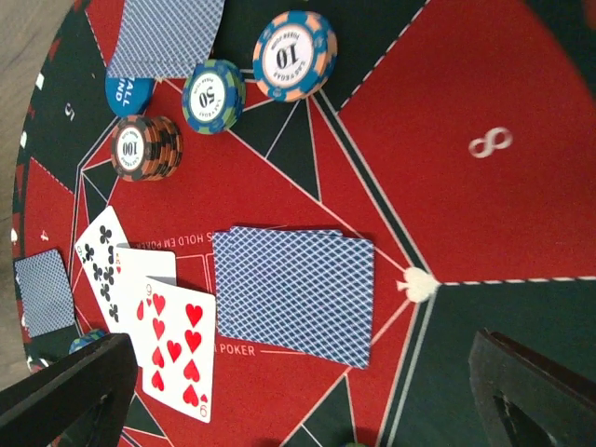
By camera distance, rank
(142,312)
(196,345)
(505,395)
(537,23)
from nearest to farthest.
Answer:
(505,395) < (537,23) < (196,345) < (142,312)

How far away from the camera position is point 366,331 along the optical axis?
171mm

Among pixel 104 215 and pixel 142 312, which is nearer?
pixel 142 312

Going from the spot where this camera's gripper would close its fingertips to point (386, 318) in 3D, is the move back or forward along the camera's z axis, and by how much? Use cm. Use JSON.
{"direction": "forward", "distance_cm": 7.1}

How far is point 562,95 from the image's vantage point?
0.128m

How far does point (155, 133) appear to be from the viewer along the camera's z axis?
8.47 inches

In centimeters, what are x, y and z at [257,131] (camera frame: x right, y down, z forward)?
(-2.1, -5.0, 19.6)

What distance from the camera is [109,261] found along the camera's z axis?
0.269m

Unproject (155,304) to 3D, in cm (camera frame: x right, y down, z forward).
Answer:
(-9.4, 5.5, 24.3)

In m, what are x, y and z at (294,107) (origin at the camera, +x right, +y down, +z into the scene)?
(-0.001, -0.059, 0.184)

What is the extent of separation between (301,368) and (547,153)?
0.488 ft

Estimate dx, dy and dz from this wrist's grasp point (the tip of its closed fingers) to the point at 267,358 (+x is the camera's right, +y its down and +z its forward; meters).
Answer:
(-0.017, 0.041, 0.108)

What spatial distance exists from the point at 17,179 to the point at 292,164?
30.5cm

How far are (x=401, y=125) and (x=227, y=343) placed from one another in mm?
156

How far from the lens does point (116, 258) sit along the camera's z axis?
0.859 ft

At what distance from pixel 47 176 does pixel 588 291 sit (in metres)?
0.374

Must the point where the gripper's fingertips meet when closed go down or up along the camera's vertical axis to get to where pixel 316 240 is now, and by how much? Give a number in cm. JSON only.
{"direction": "up", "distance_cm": 2.6}

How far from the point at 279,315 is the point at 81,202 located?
7.84 inches

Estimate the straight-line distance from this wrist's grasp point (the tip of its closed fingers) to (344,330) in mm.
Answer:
86

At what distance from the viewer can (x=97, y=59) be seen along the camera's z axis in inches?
10.44

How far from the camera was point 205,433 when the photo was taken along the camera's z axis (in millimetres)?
232

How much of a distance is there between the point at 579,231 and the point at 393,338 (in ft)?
0.276

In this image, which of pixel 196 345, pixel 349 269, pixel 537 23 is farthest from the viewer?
pixel 196 345

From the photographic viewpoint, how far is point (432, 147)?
15.1 cm

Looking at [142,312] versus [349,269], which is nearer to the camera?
[349,269]

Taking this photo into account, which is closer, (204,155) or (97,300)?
(204,155)

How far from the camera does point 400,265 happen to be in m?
0.162
